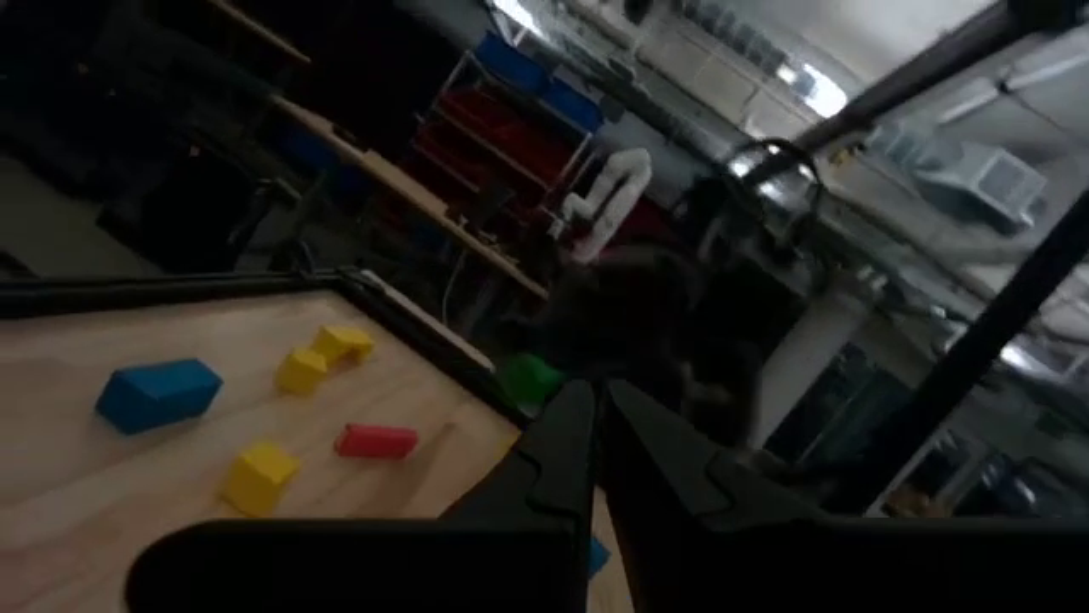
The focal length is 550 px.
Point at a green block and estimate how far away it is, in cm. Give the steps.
Location: (528, 377)
Endpoints: (508, 395), (543, 363)
Span in pixels = sqrt((543 - 508)**2 + (395 - 363)**2) = 47 px
Physical span ~ 2.9 cm
Distance = focal length * physical span / span in pixels = 550 * 2.9 / 47 = 33.9 cm
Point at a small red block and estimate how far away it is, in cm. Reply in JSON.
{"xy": [364, 441], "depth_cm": 46.1}
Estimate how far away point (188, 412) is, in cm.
37.2
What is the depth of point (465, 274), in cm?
337.9
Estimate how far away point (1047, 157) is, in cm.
279.7
